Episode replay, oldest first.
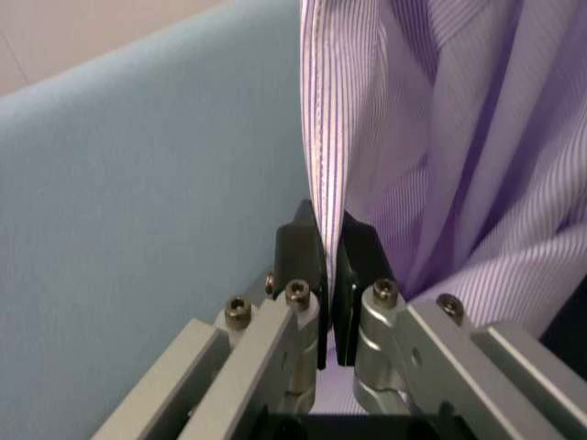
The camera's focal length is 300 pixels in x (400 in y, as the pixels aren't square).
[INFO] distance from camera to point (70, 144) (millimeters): 412
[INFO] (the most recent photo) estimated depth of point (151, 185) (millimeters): 478
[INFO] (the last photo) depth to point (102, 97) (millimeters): 425
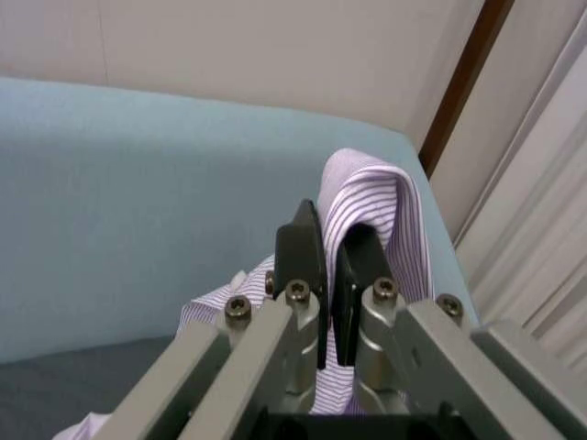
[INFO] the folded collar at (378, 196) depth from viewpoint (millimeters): 126
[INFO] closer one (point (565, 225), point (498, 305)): point (565, 225)
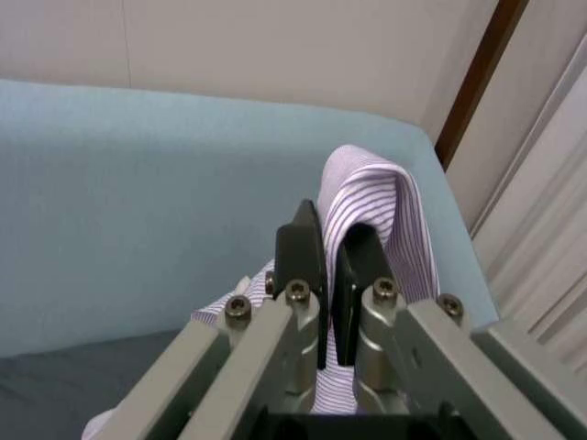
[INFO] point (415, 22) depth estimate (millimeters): 562
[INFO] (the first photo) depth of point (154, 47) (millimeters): 455
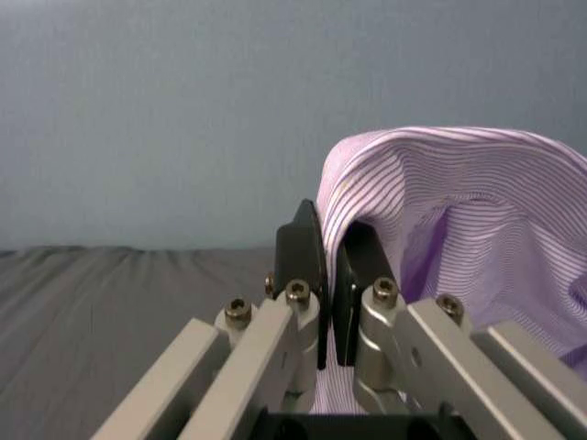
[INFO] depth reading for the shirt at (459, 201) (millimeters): 135
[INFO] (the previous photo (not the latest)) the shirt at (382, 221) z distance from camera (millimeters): 125
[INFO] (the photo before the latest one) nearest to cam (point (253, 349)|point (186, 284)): point (253, 349)
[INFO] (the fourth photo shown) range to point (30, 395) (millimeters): 387
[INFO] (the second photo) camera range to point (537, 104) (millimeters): 846
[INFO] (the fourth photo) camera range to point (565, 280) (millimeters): 135
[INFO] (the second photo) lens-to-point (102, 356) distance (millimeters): 601
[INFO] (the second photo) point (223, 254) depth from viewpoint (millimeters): 620
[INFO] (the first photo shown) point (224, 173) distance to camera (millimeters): 540
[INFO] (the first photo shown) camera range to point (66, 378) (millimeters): 443
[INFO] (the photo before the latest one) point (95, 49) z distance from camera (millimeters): 424
